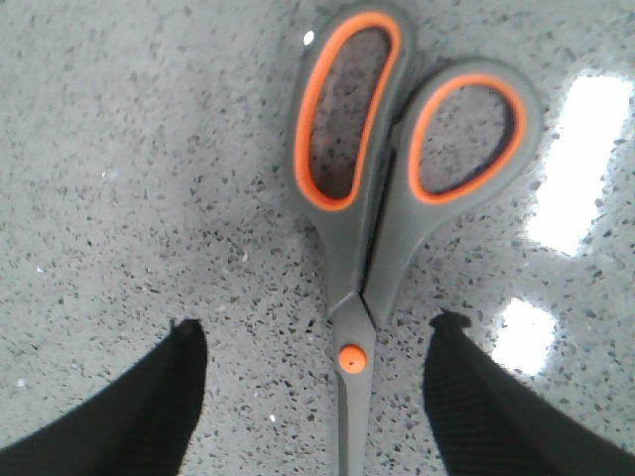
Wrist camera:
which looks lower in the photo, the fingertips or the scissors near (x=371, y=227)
In the photo, the fingertips appear lower than the scissors near (x=371, y=227).

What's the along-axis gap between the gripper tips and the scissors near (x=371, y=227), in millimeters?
That'd be 58 millimeters.

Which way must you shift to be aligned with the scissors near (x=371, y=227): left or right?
I'd say right.

